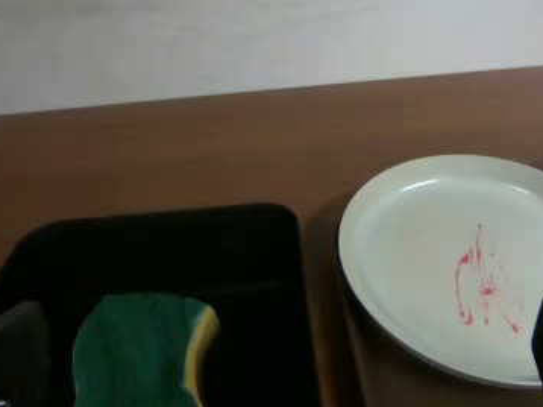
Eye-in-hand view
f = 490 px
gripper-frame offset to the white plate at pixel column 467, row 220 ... right 127 mm, down 133 mm and forward 234 mm
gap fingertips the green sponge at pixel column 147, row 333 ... 215 mm
